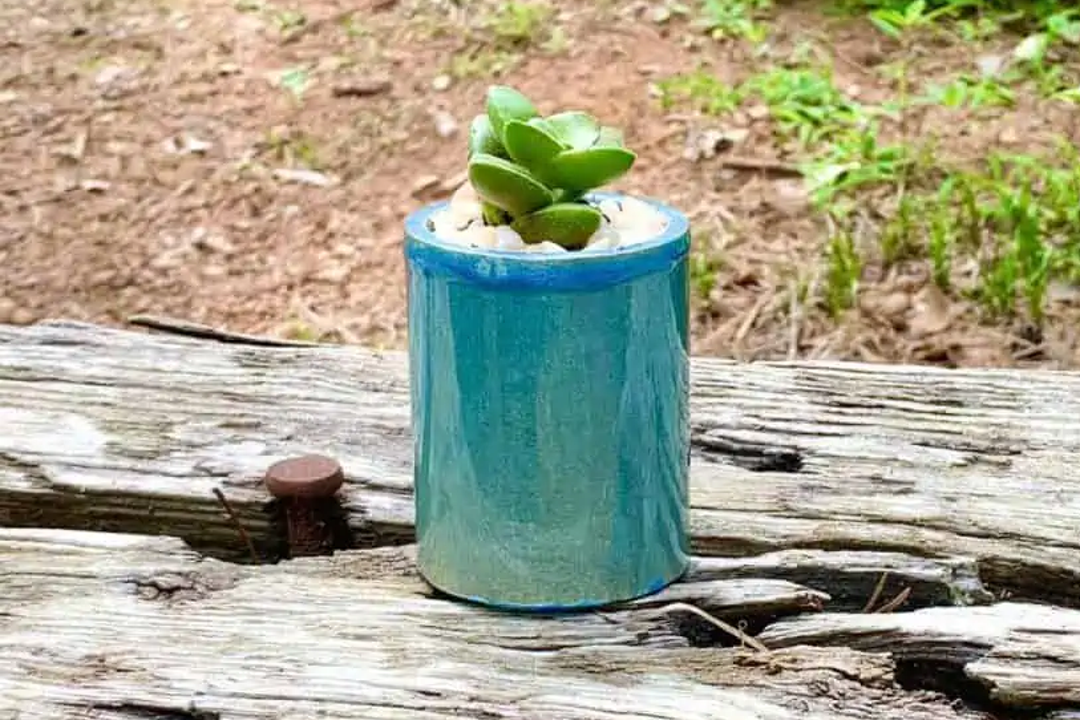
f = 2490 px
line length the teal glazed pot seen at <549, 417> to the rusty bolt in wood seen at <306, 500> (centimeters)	9.9
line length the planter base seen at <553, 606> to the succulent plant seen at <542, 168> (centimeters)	10.3
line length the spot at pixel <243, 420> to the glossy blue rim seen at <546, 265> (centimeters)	17.8
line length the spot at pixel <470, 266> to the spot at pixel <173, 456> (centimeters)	15.3
